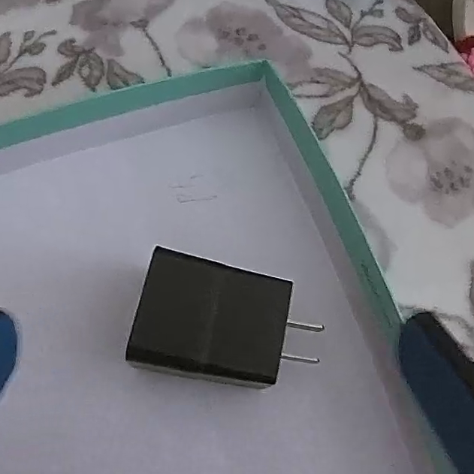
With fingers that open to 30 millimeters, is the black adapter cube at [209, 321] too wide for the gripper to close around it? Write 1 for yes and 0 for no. 1
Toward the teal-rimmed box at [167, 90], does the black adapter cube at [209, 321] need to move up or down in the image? up
